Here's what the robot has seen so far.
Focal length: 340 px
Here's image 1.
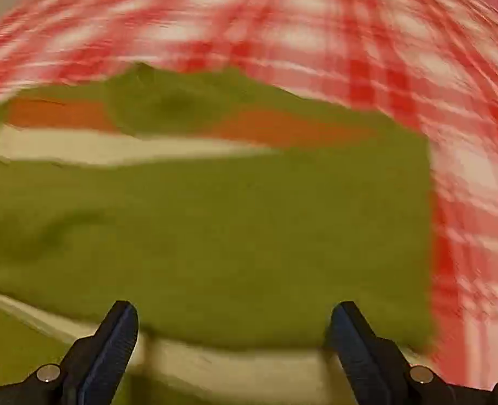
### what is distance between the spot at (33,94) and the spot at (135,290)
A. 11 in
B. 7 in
A. 11 in

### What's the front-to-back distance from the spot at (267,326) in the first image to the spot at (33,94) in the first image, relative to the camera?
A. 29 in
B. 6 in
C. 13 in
B. 6 in

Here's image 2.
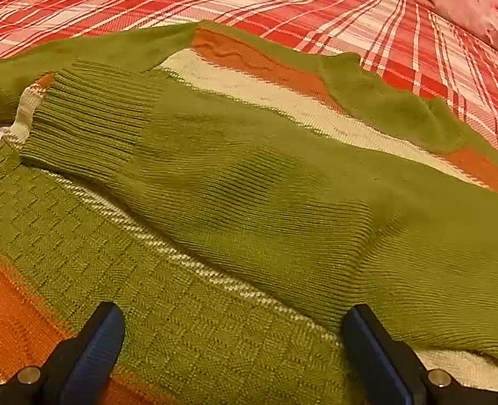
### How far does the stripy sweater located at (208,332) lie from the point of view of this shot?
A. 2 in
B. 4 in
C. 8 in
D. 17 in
B. 4 in

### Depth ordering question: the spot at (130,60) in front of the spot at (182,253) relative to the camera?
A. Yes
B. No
B. No

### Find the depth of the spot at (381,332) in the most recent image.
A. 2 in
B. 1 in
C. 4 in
C. 4 in

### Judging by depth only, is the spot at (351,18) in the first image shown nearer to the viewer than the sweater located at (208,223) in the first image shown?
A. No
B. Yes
A. No

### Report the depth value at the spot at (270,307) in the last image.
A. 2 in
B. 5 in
B. 5 in

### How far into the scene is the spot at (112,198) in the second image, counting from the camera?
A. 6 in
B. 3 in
A. 6 in

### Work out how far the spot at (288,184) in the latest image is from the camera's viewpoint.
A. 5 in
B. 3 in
A. 5 in

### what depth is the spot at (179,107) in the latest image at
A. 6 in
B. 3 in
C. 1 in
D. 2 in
A. 6 in

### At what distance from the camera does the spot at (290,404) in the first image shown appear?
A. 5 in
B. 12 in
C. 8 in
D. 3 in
A. 5 in

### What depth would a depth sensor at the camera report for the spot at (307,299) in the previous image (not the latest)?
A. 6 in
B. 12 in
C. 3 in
A. 6 in

